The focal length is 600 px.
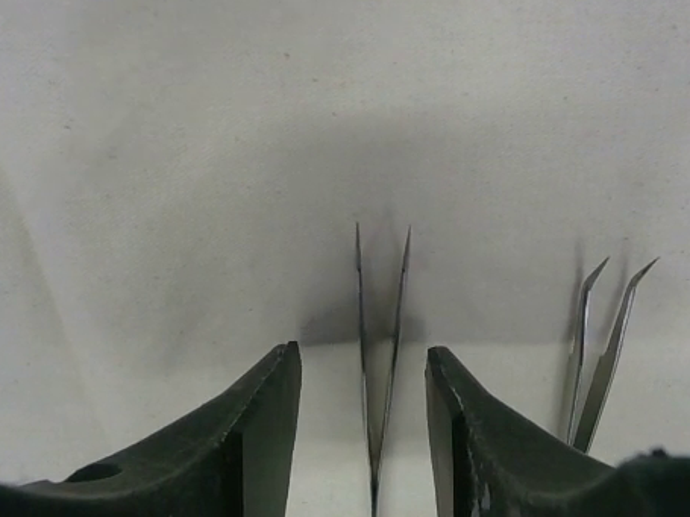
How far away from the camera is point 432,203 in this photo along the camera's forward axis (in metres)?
0.14

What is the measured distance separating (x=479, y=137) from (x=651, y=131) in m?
0.04

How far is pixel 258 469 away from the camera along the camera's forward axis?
0.10 meters

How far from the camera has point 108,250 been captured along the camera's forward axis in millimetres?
147

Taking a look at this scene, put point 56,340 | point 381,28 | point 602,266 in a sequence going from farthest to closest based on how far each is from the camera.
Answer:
point 56,340 > point 602,266 > point 381,28

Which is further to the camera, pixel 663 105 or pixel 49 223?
pixel 49 223

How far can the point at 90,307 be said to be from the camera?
15.6cm

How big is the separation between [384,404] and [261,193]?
0.07 m

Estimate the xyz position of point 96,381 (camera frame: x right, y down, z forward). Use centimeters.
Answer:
(-6.9, 3.4, 16.8)

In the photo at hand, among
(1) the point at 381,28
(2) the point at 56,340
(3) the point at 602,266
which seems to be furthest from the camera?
(2) the point at 56,340

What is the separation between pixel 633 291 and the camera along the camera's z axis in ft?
0.47

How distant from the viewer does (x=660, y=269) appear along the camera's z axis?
0.458 ft

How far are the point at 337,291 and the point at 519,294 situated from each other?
0.04 meters

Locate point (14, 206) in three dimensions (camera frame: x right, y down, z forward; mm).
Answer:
(-76, -12, 143)

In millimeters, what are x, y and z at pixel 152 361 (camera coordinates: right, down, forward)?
(-52, 28, 164)

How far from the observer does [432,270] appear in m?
0.14

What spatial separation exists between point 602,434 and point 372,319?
0.260 feet

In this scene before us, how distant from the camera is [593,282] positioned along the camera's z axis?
0.467ft

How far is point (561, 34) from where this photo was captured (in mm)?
116

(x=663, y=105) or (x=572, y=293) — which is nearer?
(x=663, y=105)

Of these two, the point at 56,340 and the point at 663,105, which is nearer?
the point at 663,105

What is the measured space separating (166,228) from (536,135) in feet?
0.28

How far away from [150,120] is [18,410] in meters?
0.10
